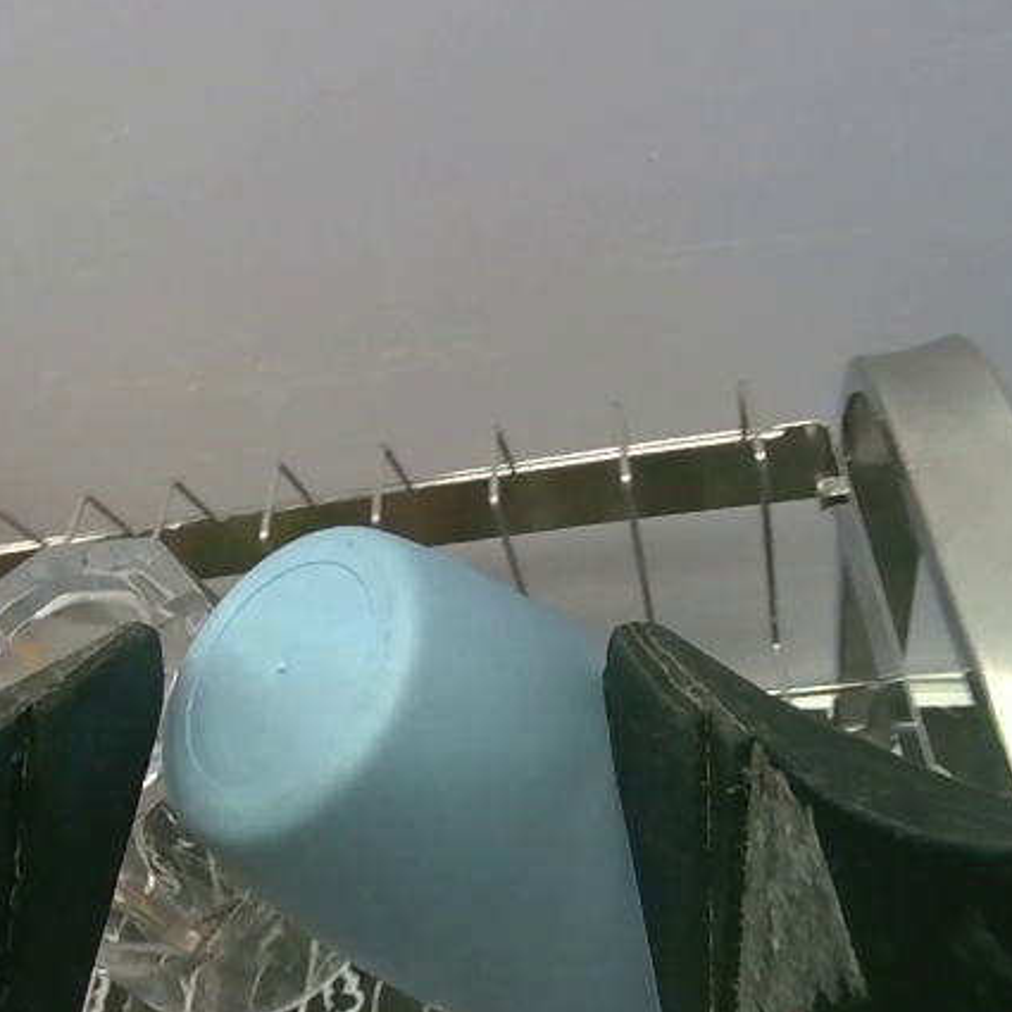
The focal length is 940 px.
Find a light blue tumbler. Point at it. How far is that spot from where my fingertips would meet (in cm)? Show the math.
Where the fingertips would meet: at (384, 638), depth ≈ 14.9 cm
Light blue tumbler: at (389, 760), depth ≈ 12.0 cm
Forward = object depth - fingertip depth = 12.0 - 14.9 = -2.9 cm
Right of the fingertips ≈ 0.2 cm
Down from the fingertips ≈ 1.2 cm
Total distance = sqrt(forward^2 + right^2 + down^2) = sqrt((-2.9)^2 + 0.2^2 + 1.2^2) = 3.1 cm
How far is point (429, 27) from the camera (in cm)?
30.6
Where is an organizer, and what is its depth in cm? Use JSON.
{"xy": [927, 486], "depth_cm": 15.5}
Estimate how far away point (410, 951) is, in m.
0.13
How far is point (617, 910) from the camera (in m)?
0.13
